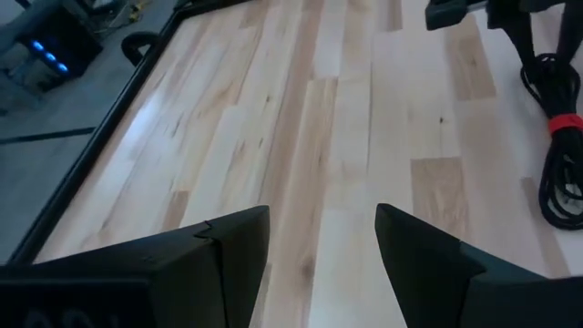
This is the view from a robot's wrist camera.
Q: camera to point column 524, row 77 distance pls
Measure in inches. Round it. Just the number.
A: 12
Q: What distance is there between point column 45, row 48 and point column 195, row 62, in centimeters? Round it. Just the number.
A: 318
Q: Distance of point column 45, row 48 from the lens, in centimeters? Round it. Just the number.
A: 274
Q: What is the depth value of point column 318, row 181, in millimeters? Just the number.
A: 329
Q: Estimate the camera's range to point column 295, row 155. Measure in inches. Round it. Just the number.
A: 14
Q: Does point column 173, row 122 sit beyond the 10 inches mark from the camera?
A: yes
